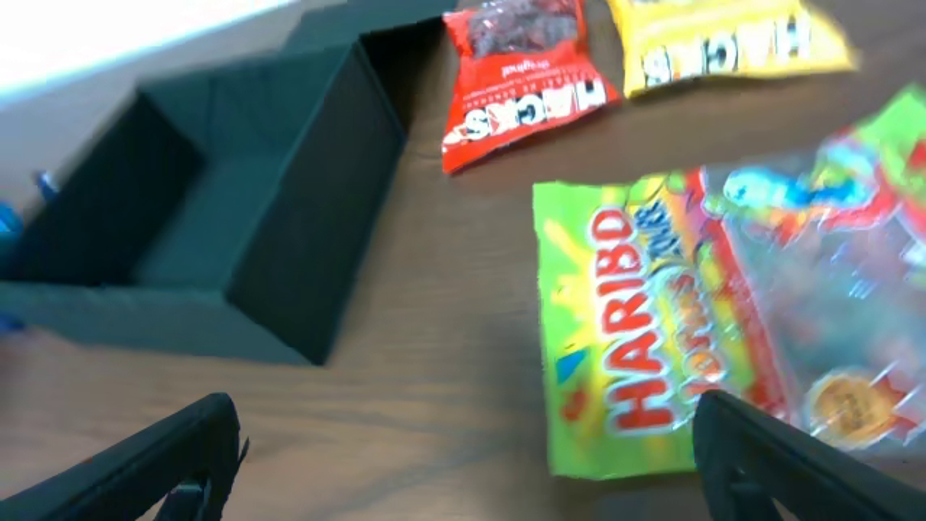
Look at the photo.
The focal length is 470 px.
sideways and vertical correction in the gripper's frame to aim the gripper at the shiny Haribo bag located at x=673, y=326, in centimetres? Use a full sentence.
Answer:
The alignment correction needed for the shiny Haribo bag located at x=673, y=326 in the gripper frame is 8.5 centimeters to the right and 3.1 centimeters down.
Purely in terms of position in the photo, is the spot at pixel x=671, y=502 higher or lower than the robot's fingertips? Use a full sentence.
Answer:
The spot at pixel x=671, y=502 is lower in the photo.
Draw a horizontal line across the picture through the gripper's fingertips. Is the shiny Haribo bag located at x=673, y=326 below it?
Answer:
No.
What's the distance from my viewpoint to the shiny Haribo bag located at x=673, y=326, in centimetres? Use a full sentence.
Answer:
The shiny Haribo bag located at x=673, y=326 has a depth from the camera of 18.6 centimeters.
